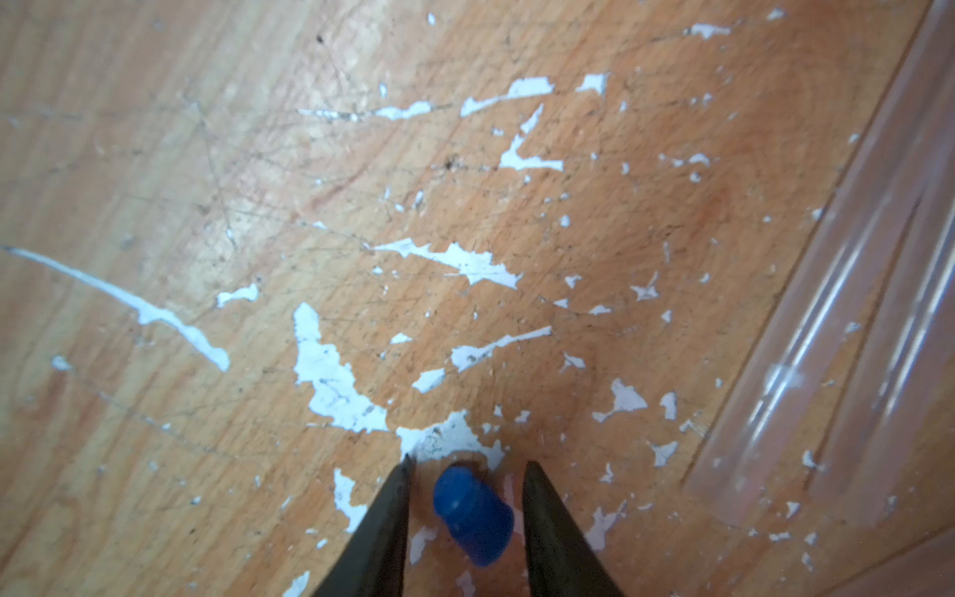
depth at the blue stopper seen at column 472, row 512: 9 centimetres.
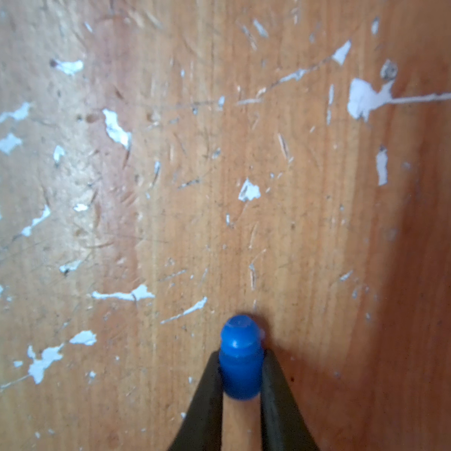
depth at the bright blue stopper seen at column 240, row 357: 8 centimetres.
